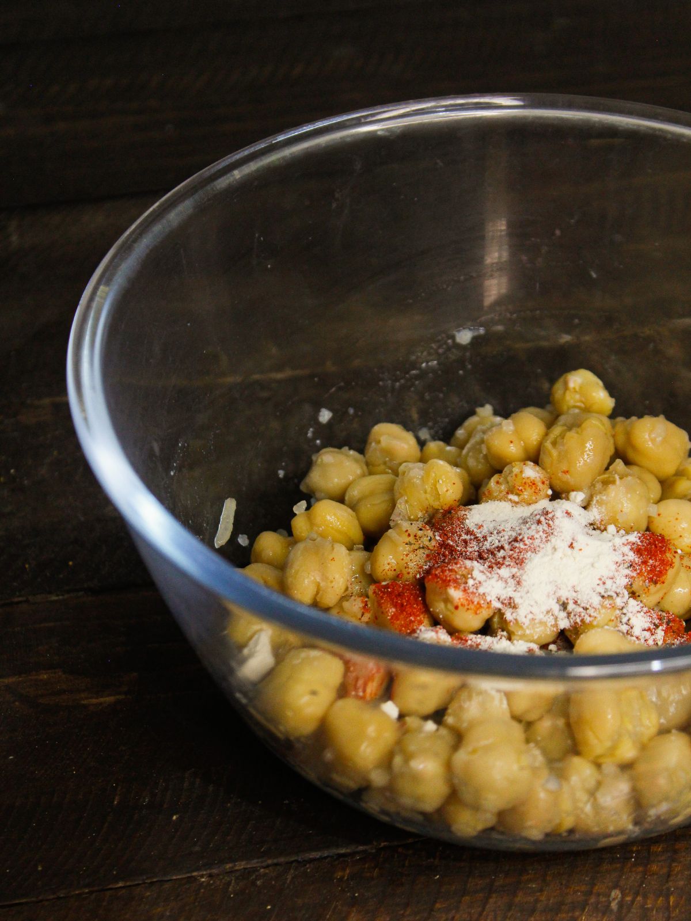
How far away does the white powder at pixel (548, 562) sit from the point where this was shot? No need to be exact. 26 cm
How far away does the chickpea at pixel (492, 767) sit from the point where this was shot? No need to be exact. 23 cm
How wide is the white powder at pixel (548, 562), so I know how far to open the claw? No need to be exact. 3 cm
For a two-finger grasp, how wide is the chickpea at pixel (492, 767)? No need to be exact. 1 cm
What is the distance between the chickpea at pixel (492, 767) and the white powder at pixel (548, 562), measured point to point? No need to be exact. 5 cm
